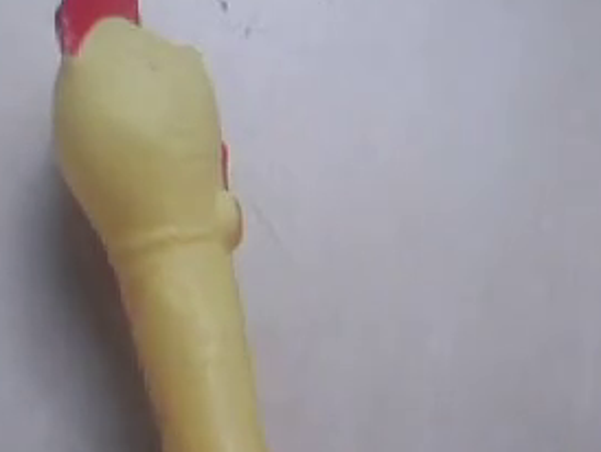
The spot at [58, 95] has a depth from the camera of 0.242 m.
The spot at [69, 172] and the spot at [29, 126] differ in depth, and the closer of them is the spot at [69, 172].
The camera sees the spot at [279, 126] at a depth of 0.297 m.
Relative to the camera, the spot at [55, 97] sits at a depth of 0.243 m.
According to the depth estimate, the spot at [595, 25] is 0.333 m from the camera.
